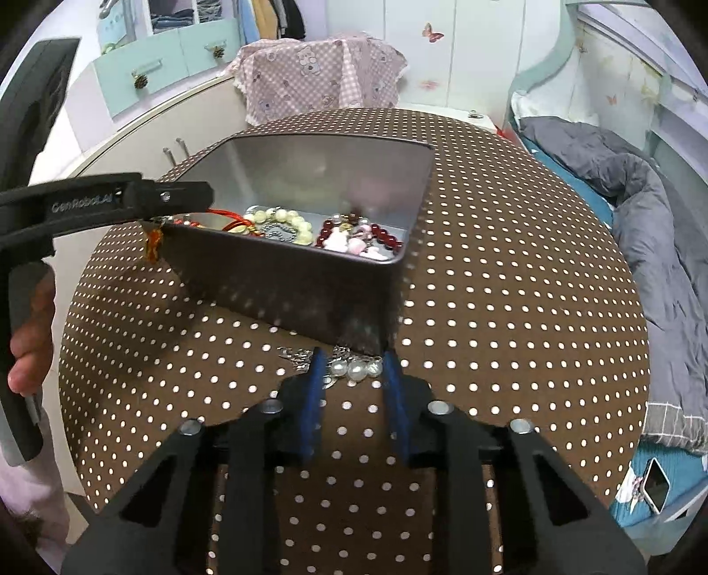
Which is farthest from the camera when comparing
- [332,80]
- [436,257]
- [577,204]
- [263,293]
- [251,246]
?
[332,80]

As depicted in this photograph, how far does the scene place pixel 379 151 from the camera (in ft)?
0.464

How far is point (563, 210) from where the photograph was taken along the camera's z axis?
203 millimetres

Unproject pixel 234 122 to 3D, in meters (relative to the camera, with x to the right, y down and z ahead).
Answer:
(-0.485, -0.675, 0.887)

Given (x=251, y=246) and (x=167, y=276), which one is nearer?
(x=251, y=246)

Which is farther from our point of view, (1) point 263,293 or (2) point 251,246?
(1) point 263,293

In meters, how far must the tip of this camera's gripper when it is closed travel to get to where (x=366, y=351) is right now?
0.008

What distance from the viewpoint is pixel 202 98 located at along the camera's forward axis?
0.683 m

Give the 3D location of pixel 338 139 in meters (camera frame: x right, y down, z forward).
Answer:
(-0.008, -0.087, 0.143)

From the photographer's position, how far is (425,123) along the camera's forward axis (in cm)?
31.3

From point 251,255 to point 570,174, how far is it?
4.030ft

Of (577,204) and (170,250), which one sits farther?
(577,204)

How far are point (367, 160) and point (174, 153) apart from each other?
0.866m

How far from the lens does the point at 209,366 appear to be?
131mm

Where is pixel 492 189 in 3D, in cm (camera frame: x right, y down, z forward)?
(12.7, -9.0, 21.6)

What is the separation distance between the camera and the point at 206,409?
0.117 m

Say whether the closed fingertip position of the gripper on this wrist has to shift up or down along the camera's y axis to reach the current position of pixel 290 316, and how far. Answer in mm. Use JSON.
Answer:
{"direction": "up", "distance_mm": 23}

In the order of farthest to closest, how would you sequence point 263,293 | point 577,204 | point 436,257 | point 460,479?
point 577,204 → point 436,257 → point 263,293 → point 460,479

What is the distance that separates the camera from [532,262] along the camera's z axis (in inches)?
6.39

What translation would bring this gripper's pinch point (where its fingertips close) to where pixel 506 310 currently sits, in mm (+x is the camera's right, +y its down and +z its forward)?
(89, -24, 13)

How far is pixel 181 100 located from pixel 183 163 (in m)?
0.630

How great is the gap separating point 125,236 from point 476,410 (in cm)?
34.4

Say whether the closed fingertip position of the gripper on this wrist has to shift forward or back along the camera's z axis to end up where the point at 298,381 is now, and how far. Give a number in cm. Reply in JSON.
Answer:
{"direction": "back", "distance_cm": 3.6}

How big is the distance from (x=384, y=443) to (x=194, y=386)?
103 millimetres

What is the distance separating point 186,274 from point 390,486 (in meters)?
0.154

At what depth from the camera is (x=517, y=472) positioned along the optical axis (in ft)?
0.157

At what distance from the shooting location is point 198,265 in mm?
122
